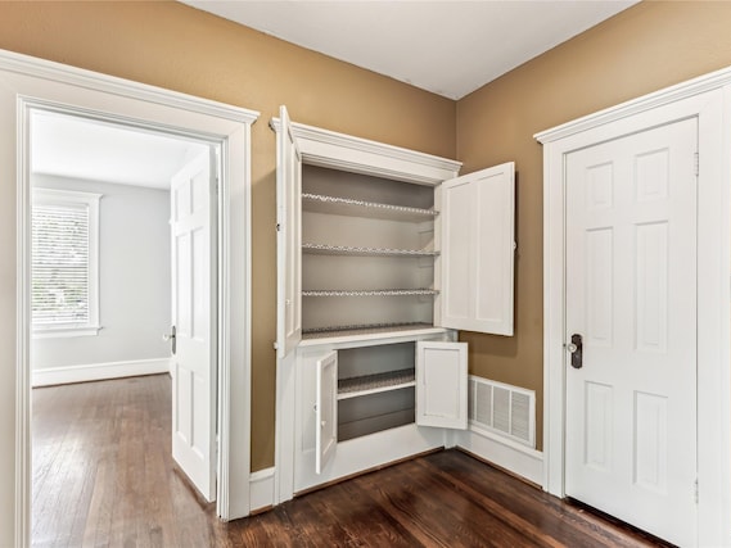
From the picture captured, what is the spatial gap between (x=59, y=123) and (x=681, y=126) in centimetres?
450

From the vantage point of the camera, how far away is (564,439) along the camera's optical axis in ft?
8.00

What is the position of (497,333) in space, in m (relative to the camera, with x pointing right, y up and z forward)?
(0.90, -0.40, 2.67)

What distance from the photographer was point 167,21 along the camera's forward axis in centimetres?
207

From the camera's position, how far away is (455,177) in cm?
314

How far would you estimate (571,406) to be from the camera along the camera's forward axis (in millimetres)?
2409

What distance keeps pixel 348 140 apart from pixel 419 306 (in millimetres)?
1553

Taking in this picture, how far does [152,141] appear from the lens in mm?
3863

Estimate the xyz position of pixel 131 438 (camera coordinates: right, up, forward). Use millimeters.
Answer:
(-2013, -1417, 3435)

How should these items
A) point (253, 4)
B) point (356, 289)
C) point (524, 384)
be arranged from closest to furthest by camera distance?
point (253, 4) < point (524, 384) < point (356, 289)

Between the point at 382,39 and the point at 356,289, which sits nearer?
the point at 382,39

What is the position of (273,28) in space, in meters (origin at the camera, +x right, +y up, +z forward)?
(-0.54, 1.45, 2.34)

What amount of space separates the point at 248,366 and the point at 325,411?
542mm

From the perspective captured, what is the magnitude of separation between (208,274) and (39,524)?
1.63 metres

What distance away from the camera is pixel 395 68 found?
280 cm

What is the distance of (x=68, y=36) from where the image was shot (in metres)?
1.84

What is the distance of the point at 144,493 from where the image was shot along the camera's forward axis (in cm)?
252

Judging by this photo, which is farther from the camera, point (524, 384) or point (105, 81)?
point (524, 384)

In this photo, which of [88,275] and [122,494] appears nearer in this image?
[122,494]

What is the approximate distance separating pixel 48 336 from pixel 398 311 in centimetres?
478

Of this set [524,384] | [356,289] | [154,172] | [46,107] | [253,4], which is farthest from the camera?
[154,172]

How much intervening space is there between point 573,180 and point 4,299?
2.97 meters

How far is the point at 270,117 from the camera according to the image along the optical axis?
239 cm
